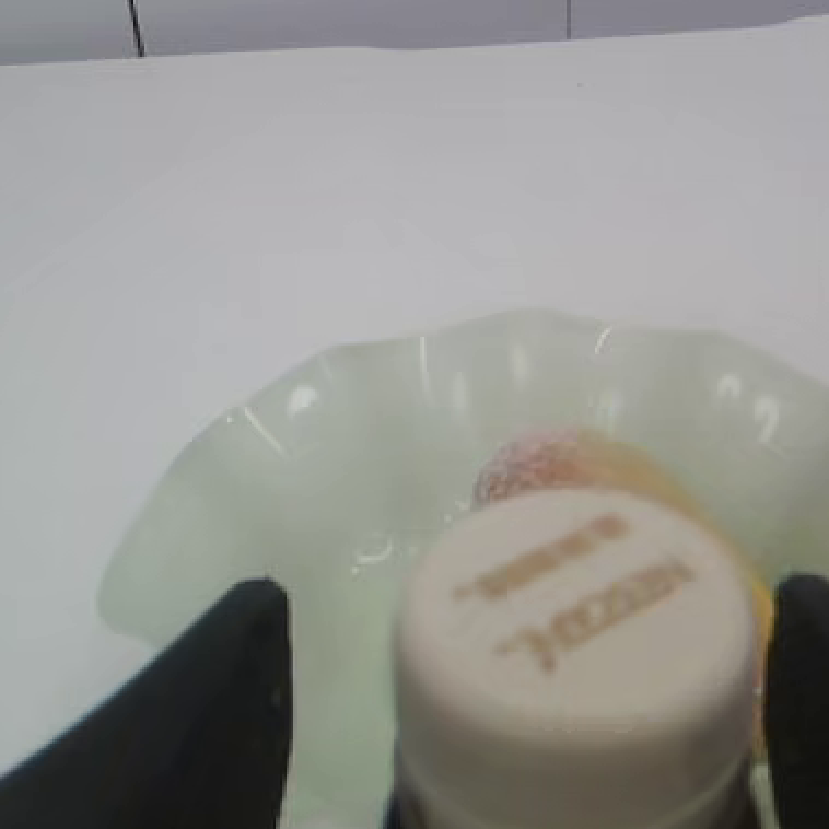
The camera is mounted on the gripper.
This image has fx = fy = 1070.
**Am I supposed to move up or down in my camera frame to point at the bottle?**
up

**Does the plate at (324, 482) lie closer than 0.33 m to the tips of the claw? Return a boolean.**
True

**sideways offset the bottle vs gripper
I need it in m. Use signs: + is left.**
-0.003

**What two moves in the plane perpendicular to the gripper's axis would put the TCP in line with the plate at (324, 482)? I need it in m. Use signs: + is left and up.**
[0.062, -0.081]

